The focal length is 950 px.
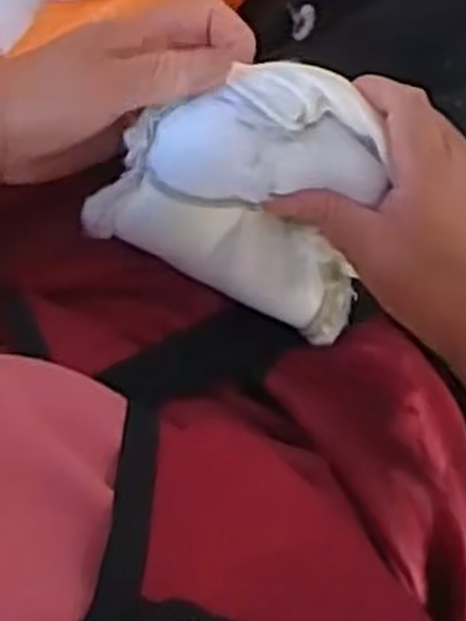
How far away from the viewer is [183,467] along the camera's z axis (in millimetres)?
330

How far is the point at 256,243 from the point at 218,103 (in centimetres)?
7.2

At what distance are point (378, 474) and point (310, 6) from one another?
268mm

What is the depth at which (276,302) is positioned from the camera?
0.457m

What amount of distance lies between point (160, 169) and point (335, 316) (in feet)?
0.389

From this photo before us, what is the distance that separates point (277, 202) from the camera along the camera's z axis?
434mm

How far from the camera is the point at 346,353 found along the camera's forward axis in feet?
1.651

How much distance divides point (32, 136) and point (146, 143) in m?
0.054

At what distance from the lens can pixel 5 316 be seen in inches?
17.25

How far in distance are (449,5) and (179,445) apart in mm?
286

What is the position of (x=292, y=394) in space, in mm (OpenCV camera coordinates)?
(28, 39, 451)

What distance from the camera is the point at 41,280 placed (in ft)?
1.614

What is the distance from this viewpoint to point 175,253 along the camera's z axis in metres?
0.442

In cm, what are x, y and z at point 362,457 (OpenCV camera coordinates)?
(6.1, 6.8, 45.6)

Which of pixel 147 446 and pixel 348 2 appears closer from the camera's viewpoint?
pixel 147 446

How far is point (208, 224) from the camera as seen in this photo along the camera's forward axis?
0.436 m

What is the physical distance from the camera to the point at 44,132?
0.425 meters

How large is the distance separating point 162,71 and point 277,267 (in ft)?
0.355

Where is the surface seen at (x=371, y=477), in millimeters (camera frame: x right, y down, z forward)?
(65, 77, 456)
